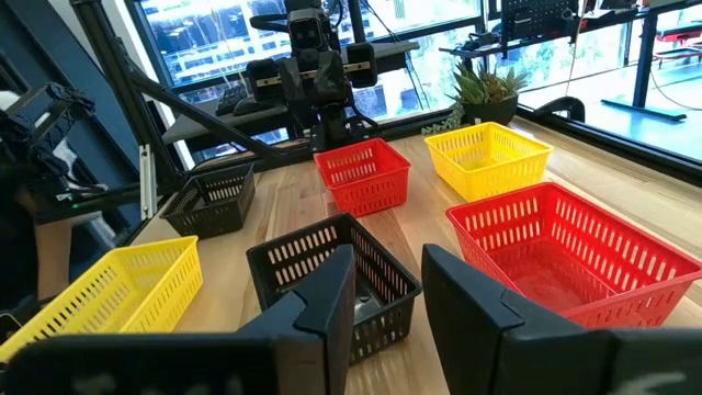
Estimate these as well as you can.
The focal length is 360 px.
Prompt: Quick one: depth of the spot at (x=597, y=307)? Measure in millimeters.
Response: 209 millimeters

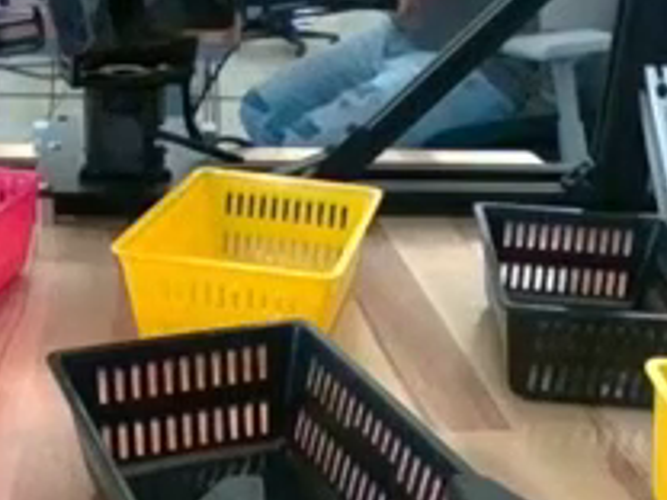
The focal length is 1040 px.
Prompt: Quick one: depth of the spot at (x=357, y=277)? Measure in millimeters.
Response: 673 millimeters

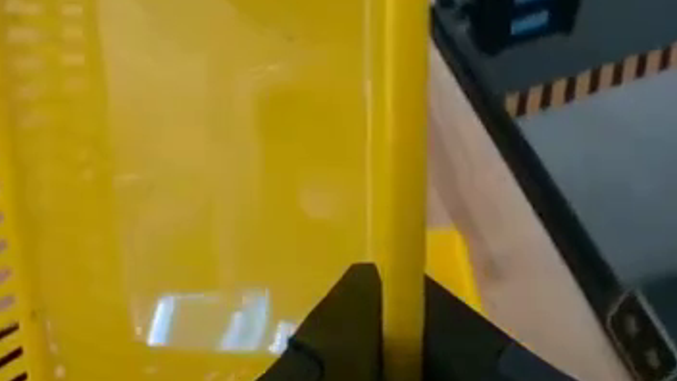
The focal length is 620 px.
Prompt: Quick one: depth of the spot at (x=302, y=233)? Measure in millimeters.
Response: 188 millimeters

